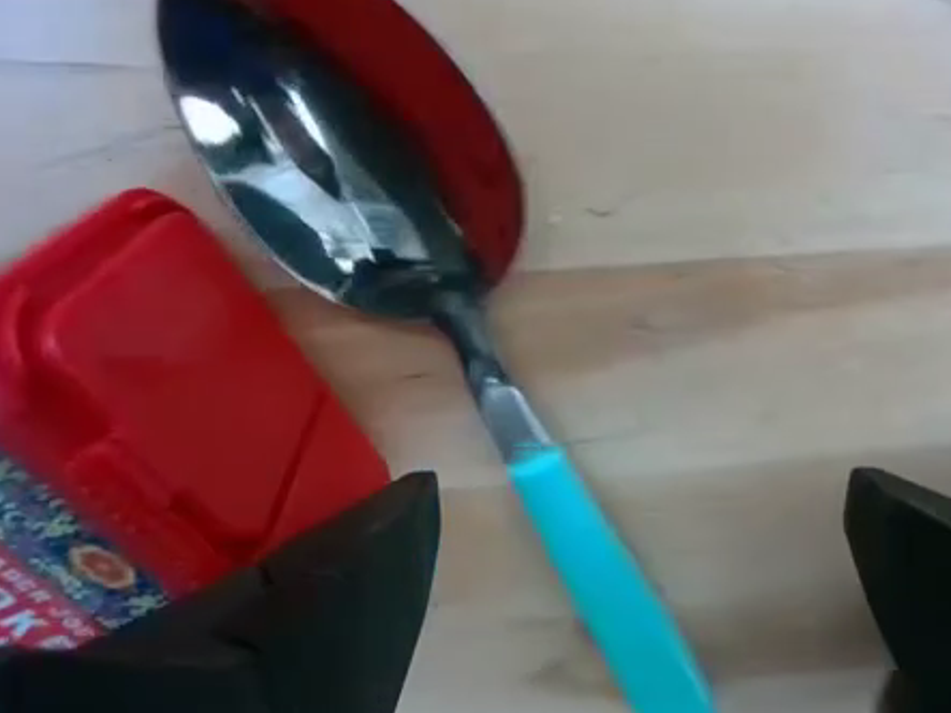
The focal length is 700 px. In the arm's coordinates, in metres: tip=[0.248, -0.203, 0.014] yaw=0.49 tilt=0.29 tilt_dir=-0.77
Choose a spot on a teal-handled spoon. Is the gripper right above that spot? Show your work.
Teal-handled spoon: pixel (535, 488)
Going straight down, the gripper lands at: (621, 390)
Offset right in the image ≈ -0.018 m
Offset up in the image ≈ -0.014 m
Image right, in the arm's axes = (cos(yaw), sin(yaw)) = (cos(0.49), sin(0.49)) = (0.882, 0.471)
Image up, in the arm's axes = (-sin(yaw), cos(yaw)) = (-0.471, 0.882)
Move = offset right * image right + offset up * image up = -0.018 * (0.882, 0.471) + (-0.014) * (-0.471, 0.882) = (-0.009, -0.021) m
New position = tip + move = (0.248, -0.203) + (-0.009, -0.021) = (0.239, -0.224) m
Length of the move = sqrt((-0.009)^2 + (-0.021)^2) = 0.023 m
Lined up (within 0.02 m)? 0.023 >= 0.02, so no
